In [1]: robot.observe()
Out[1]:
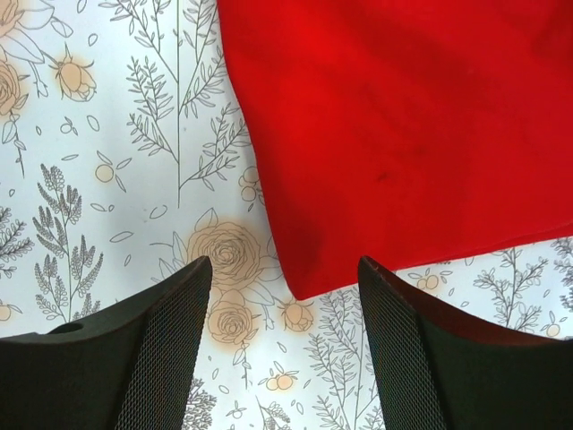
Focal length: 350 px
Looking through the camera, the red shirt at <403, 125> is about 0.184 m away.
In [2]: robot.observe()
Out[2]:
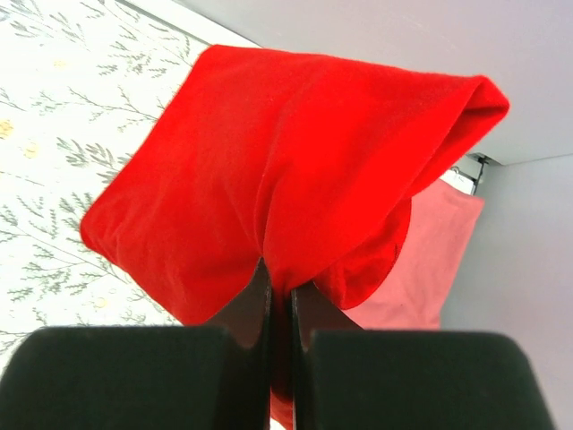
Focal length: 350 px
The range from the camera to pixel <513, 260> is 0.379 m.
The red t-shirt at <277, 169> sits 0.121 m from the camera.
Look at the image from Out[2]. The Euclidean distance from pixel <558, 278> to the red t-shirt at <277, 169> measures 0.344 m.
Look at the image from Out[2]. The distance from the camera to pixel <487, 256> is 0.410 m.
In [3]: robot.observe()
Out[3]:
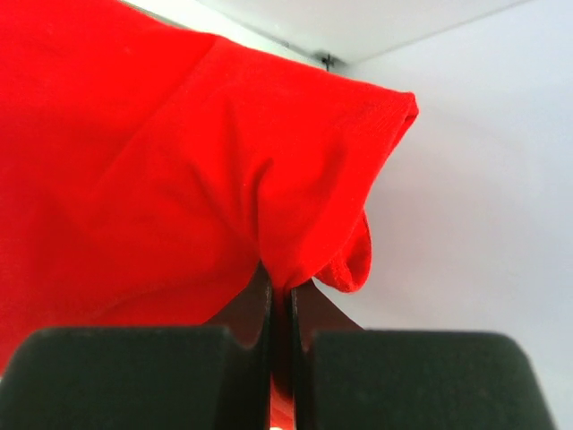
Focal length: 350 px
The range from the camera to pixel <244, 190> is 0.136 m.
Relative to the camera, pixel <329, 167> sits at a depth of 0.121 m.
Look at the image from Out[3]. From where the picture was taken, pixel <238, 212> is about 0.144 m away.
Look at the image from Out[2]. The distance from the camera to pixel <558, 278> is 0.331 m.
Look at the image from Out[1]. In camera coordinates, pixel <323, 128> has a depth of 0.181 m.
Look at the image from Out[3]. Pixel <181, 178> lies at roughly 0.167 m from the camera.
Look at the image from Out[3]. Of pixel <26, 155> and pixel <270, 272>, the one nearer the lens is pixel <270, 272>.
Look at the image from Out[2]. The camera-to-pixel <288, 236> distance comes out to 0.110 m.
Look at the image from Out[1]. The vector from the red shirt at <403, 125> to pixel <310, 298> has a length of 0.109 m.
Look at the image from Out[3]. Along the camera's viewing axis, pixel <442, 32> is 0.286 m out.
